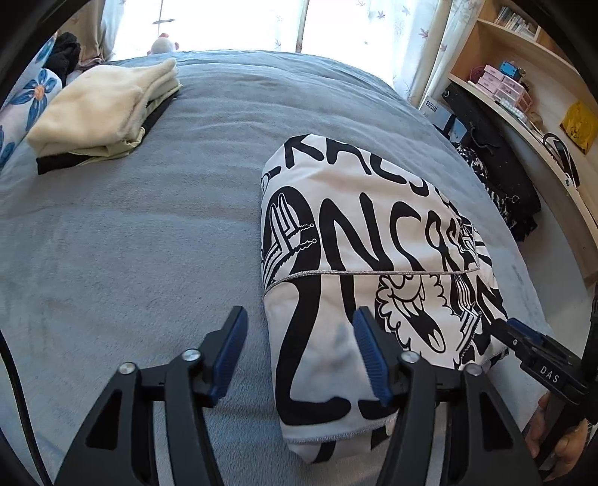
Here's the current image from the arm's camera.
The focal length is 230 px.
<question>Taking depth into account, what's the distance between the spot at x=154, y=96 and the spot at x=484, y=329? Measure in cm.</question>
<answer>approximately 68.1 centimetres</answer>
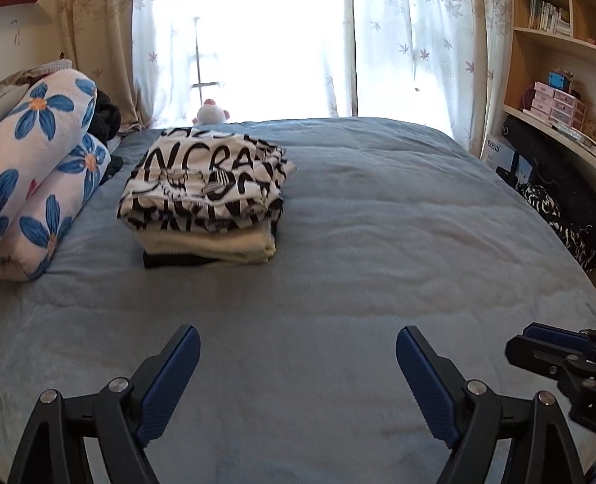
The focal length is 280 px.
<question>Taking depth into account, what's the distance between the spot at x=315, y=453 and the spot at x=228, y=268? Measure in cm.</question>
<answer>approximately 34.7 centimetres</answer>
